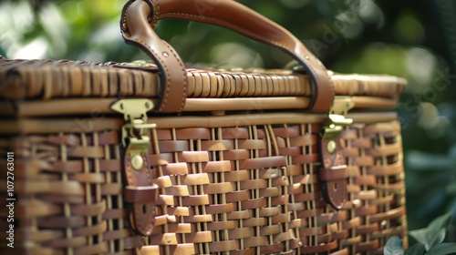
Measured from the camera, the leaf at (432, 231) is 99.8 cm away.
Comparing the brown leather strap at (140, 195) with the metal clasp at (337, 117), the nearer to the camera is the brown leather strap.
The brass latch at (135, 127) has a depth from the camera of 81.2 cm.
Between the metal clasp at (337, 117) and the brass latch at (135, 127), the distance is 26.0 cm.
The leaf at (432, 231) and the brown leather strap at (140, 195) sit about 37.6 cm from each other.
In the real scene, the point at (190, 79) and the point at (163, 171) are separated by 9.4 cm, point to point.
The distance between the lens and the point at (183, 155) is 85.4 cm.
